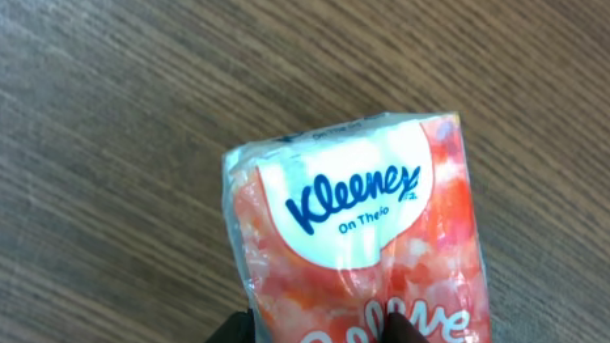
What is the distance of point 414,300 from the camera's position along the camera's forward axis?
8.5cm

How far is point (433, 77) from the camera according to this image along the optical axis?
11.6 cm

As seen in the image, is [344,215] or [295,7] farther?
[295,7]

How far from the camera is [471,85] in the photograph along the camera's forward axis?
11.8 centimetres

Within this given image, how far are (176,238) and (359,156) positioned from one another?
0.053 m

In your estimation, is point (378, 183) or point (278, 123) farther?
point (278, 123)

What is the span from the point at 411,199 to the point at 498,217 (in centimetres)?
5.0

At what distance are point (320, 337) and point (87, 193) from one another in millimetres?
65

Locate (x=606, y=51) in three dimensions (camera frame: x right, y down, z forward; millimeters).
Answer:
(92, -36, 125)

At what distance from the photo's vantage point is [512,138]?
12.1 centimetres

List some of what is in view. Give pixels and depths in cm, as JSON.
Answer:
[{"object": "soft pink-and-white Kleenex tissue pack", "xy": [360, 257], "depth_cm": 8.1}]

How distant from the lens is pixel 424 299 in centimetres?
8.6

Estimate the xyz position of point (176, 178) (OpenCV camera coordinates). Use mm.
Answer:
(-32, 2, 106)

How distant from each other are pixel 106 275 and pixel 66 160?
0.029m

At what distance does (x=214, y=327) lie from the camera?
0.355 feet

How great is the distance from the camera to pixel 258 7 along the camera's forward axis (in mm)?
108

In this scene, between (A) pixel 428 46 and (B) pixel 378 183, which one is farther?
(A) pixel 428 46

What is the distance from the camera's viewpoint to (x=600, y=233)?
0.126 m
